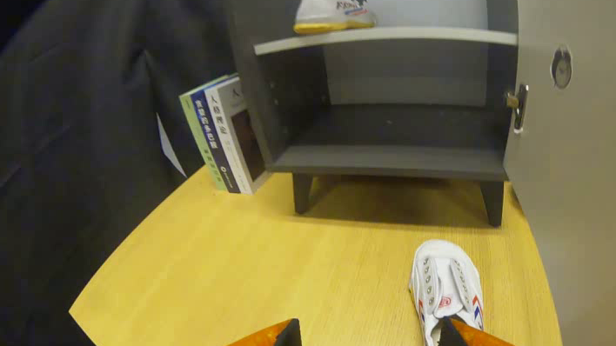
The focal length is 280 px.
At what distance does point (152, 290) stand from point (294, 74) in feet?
1.628

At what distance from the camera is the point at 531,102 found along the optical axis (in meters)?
0.210

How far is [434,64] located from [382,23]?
0.146m

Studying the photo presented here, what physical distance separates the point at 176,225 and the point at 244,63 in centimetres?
43.3

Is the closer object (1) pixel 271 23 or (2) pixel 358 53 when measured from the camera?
(1) pixel 271 23

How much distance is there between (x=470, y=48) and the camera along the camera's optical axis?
1.458 feet

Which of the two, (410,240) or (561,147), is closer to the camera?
(561,147)

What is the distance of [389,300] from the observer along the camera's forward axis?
30.1 centimetres

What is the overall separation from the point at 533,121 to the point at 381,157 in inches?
8.39

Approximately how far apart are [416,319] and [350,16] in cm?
44.8

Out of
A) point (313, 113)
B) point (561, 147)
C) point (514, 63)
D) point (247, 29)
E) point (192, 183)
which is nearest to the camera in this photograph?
point (561, 147)

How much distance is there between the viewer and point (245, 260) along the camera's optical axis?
0.432 m

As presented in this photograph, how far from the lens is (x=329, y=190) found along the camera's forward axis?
0.551m

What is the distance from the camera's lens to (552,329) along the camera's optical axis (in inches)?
7.35

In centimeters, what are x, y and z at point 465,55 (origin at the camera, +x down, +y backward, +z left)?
(-28.3, -45.6, -28.6)

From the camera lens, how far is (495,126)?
0.415 meters

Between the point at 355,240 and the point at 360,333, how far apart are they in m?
0.168

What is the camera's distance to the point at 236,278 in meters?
0.399

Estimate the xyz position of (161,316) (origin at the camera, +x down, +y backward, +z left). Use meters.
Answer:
(0.243, -0.364, 0.257)

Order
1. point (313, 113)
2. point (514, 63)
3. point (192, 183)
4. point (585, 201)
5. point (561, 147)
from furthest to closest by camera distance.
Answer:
point (192, 183)
point (313, 113)
point (514, 63)
point (561, 147)
point (585, 201)

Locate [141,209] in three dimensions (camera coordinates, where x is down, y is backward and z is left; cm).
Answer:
(10.2, -79.1, 53.9)

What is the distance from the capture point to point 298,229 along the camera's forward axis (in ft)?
1.538
